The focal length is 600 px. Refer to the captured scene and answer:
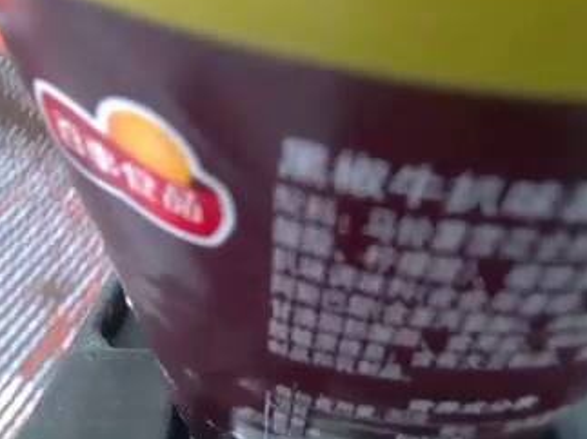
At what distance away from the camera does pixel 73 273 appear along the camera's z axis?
0.507 meters

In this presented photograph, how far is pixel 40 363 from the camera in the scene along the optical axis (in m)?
0.456

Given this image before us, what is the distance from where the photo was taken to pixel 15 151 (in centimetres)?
57.1

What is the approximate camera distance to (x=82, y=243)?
52.3cm

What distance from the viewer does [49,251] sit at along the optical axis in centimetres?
51.6

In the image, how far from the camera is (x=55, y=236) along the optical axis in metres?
0.525

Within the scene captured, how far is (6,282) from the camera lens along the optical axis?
0.495 meters

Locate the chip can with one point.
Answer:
(422, 213)

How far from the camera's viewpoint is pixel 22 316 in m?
0.479
